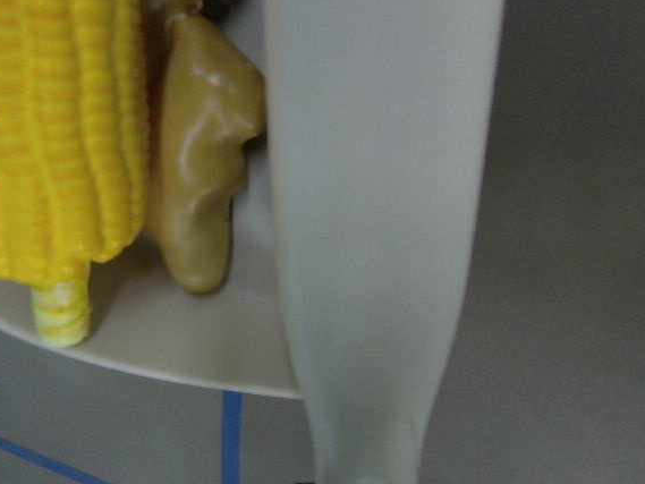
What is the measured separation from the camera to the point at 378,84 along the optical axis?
97 mm

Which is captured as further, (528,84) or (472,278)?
(472,278)

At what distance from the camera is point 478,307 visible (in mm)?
186

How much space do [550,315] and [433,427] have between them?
0.224ft

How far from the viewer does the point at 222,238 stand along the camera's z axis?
168 mm

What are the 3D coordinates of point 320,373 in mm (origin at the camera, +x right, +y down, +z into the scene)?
(-1, 29, 118)

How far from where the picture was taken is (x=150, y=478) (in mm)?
288

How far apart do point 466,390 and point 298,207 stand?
12.7cm

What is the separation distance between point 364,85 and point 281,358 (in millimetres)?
101

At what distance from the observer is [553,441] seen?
196mm

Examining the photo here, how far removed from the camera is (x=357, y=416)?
120 millimetres

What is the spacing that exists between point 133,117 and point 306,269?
0.194 feet

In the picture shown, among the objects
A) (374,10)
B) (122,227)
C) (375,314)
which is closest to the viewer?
(374,10)

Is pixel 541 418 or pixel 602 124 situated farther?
pixel 541 418

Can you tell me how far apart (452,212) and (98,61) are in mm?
84

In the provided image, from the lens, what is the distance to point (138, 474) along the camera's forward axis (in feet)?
0.953

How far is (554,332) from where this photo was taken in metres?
0.180

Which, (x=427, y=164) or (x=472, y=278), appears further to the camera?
(x=472, y=278)

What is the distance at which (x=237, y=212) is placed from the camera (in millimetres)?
179

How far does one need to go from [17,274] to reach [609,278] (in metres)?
0.170

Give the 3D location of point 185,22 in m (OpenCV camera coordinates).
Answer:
(-0.036, -0.058, 0.137)

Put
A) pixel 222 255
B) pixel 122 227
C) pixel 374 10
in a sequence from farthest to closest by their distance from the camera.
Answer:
pixel 222 255
pixel 122 227
pixel 374 10

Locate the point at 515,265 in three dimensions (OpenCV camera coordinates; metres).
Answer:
(0.064, 0.008, 0.175)
